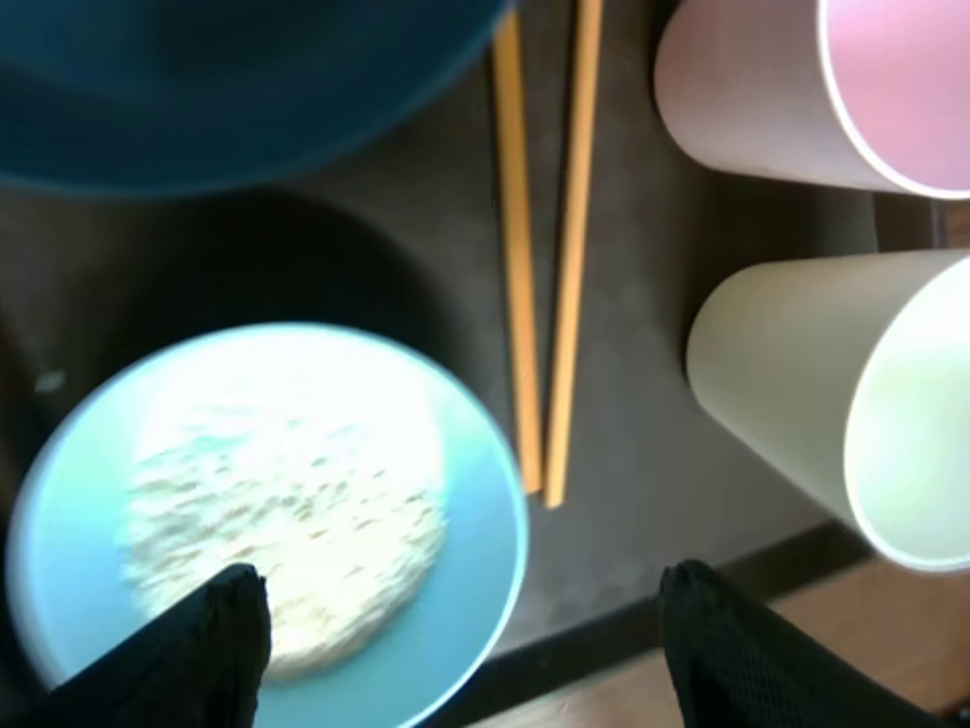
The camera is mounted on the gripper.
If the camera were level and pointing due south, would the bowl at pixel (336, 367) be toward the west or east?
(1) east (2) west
1

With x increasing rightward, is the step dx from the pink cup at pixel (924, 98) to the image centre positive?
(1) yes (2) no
2

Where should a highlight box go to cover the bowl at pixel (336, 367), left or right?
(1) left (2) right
1

